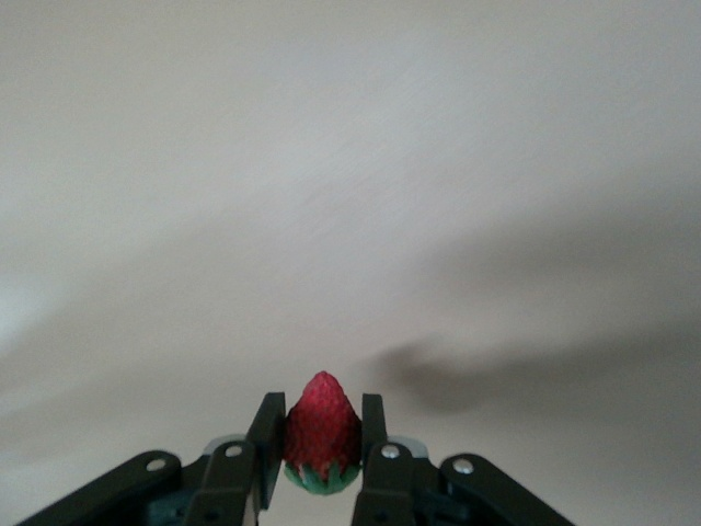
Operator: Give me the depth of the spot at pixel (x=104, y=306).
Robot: 0.261 meters or so.
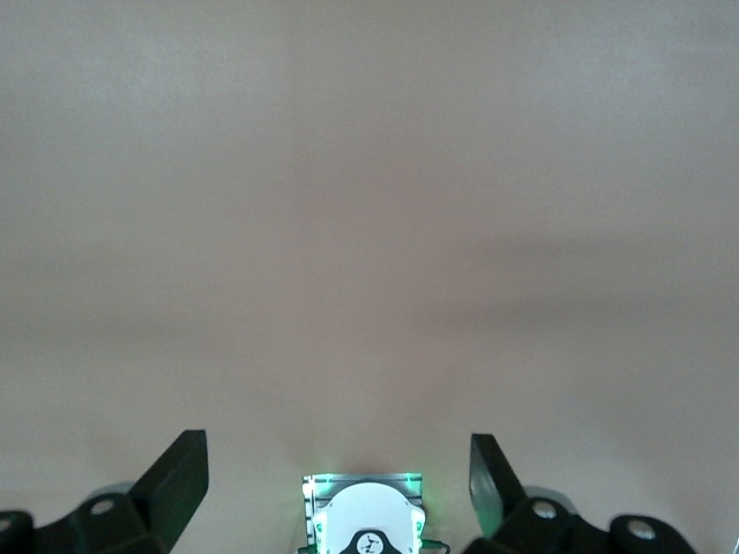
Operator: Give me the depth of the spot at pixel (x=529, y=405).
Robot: 0.696 meters or so.
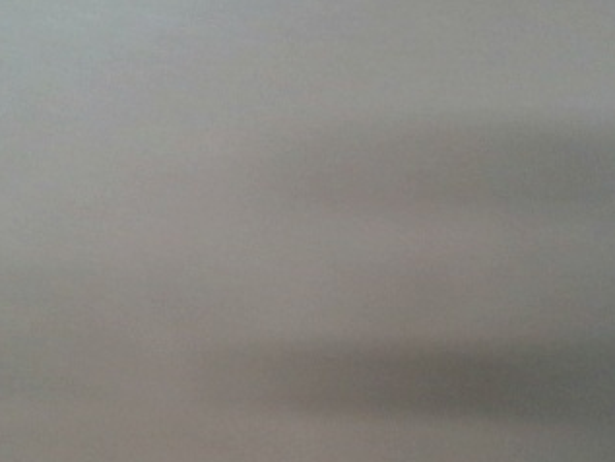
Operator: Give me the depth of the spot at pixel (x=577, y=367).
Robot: 0.329 meters or so.
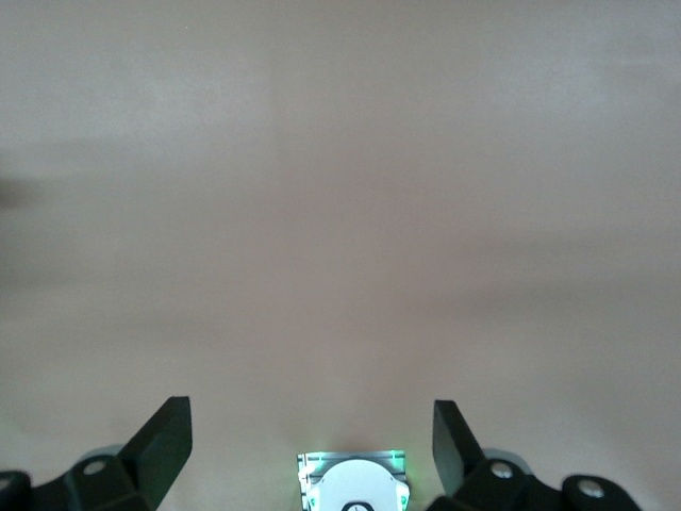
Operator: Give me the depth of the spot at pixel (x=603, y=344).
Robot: 0.681 meters or so.
